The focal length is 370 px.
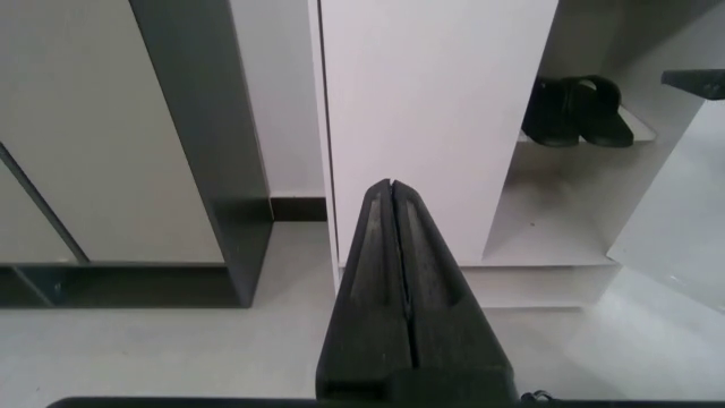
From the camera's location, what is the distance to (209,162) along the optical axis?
17.41 inches

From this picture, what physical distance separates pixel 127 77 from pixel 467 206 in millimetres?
381

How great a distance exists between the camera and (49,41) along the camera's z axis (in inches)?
12.92

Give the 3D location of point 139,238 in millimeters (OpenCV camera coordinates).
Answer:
(-287, 37, 479)

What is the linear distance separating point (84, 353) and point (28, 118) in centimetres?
34.5

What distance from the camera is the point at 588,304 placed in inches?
21.77

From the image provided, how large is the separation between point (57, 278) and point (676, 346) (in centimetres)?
93.4

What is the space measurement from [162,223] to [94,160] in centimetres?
10.2

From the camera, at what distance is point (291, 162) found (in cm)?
65.6

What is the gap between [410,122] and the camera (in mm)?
377

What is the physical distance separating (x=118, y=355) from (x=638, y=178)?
0.735 meters

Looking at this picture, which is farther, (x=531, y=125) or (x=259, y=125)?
(x=259, y=125)

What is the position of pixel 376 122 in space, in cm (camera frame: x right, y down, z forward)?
(1.6, -8.9, 37.8)

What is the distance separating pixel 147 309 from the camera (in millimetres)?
581

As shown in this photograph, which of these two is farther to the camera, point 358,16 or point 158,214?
point 158,214

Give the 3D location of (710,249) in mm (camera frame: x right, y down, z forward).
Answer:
(395, 44, 414)

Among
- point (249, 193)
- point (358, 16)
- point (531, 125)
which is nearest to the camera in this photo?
point (358, 16)

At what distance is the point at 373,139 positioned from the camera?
39.0 cm

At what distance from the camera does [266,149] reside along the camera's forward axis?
63.9 centimetres

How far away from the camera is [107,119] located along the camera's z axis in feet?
1.227

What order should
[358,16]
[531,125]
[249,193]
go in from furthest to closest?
[249,193] > [531,125] > [358,16]

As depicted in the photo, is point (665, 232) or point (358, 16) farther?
point (665, 232)

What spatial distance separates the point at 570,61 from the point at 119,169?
0.616 m
